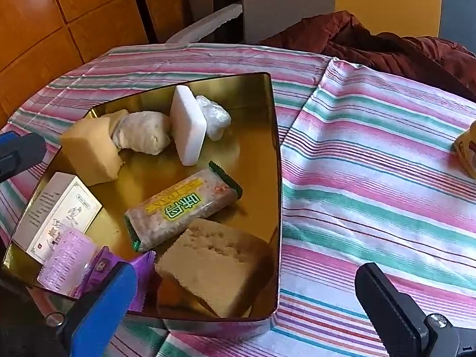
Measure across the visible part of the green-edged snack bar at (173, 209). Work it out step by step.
True size ≈ 10.7 cm
Opposite edges: (130, 236), (230, 176)
Apparent size = sqrt((230 - 130)^2 + (236 - 176)^2) = 117 px
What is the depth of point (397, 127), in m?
0.29
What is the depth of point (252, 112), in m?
0.33
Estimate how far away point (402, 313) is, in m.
0.07
